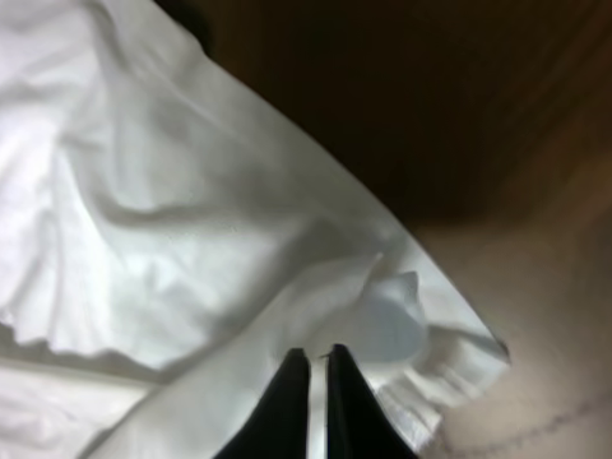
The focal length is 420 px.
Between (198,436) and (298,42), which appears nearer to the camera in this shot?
(298,42)

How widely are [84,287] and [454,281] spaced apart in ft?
0.574

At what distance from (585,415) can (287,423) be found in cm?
13.7

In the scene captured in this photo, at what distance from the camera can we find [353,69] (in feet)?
0.501

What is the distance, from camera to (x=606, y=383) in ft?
0.460

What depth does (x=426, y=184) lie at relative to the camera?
5.92 inches

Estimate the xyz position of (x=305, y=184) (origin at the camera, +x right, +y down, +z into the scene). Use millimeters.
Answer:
(0, -18, 165)

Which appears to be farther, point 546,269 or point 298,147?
point 298,147

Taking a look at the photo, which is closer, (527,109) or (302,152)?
(527,109)

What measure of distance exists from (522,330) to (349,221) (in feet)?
0.244

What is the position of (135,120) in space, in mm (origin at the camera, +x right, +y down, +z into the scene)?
(-75, -48, 183)

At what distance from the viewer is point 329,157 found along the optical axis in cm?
16.0

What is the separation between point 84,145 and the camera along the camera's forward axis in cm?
19.2

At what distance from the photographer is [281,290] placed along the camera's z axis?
17.4 centimetres

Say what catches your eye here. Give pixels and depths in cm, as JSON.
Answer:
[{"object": "shirt", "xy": [144, 203], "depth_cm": 18.9}]

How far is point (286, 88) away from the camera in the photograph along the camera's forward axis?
0.162 m

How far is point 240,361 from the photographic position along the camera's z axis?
0.599 ft

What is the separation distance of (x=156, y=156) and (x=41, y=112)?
0.064m
